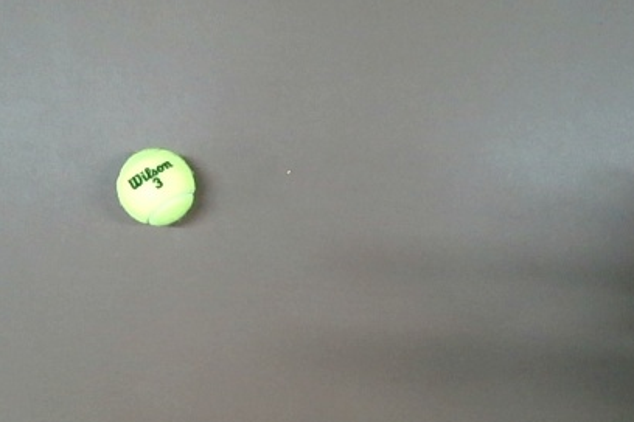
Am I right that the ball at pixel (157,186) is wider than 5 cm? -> Yes.
